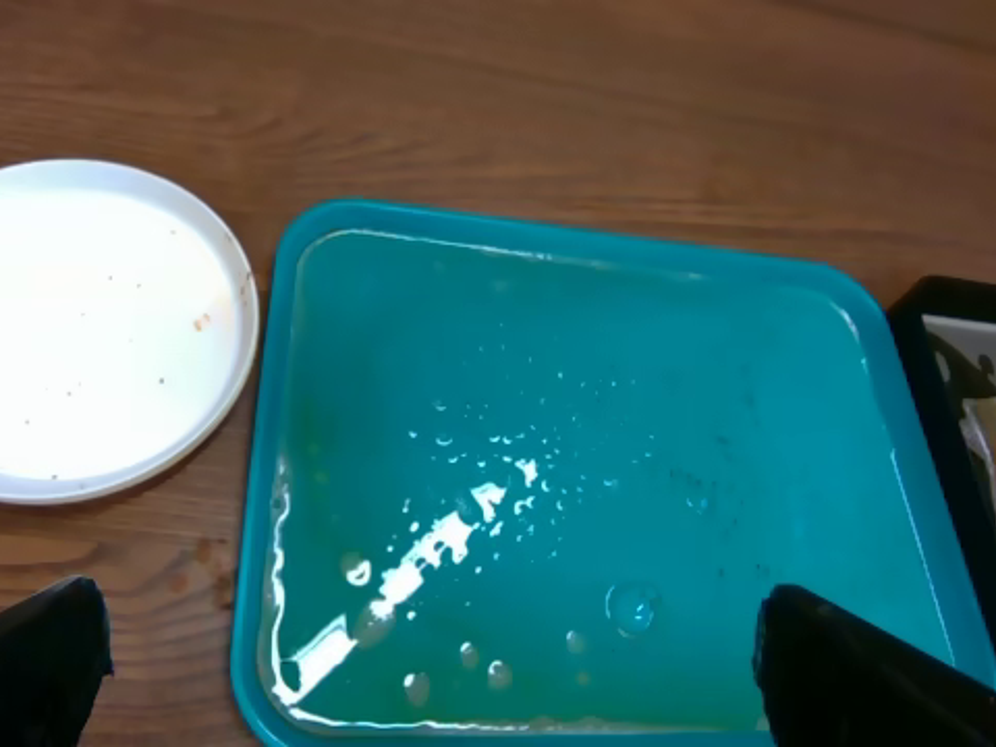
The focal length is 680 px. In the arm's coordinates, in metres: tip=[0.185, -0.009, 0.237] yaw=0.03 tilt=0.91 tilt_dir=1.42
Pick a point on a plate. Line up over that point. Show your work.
Plate: pixel (46, 322)
Spot straight below the gripper: (312, 665)
Error right in the picture ≈ -0.150 m
Error up in the picture ≈ 0.163 m
Picture right, in the arm's axes = (cos(yaw), sin(yaw)) = (cos(0.03), sin(0.03)) = (1.000, 0.030)
Picture up, in the arm's axes = (-sin(yaw), cos(yaw)) = (-0.030, 1.000)
Move = error right × picture right + error up × picture up = -0.150 × (1.000, 0.030) + 0.163 × (-0.030, 1.000) = (-0.155, 0.159) m
Target = tip + move = (0.185, -0.009) + (-0.155, 0.159) = (0.030, 0.150) m
Length of the move = √((-0.155)² + 0.159²) = 0.222 m
Lined up to begin with (within 0.02 m)? 0.222 ≥ 0.02, so no
